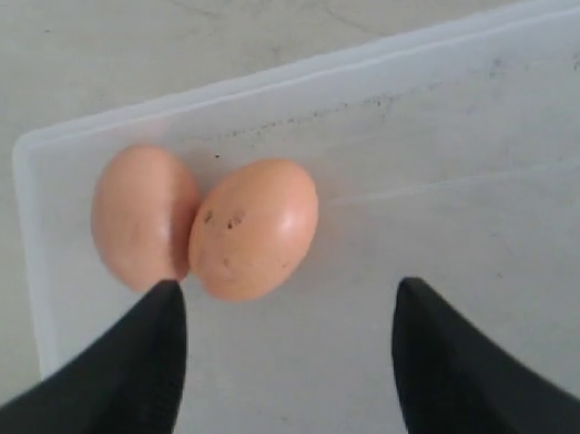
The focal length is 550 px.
Estimate the camera's range to the brown egg at <253, 228>.
approximately 179 mm
side-to-side offset of the box at <472, 147> from fingertips
68 mm right
how far do the fingers have to go forward to get to the box at <472, 147>
approximately 88 mm
Does reaching the brown egg at <253, 228> mean moving the hand left or right?
left
For alignment with the box at <472, 147>, how much vertical motion in the tool frame does the gripper need?
10 mm up
